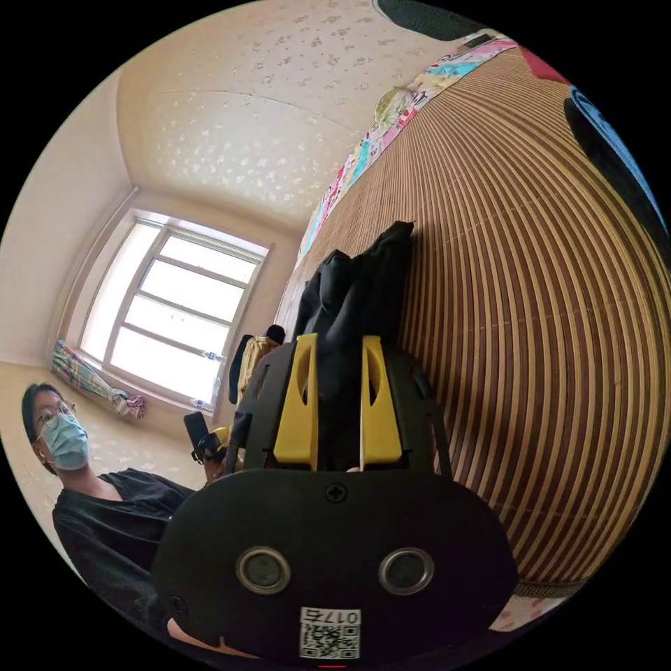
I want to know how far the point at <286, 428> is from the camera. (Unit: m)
0.068 m.
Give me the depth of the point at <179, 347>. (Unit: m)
1.619 m.
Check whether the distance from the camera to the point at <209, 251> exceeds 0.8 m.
Yep.
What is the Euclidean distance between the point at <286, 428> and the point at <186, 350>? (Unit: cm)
215.8 cm.
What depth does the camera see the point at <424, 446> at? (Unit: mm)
61 mm.
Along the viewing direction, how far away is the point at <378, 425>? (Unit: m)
0.069 m.
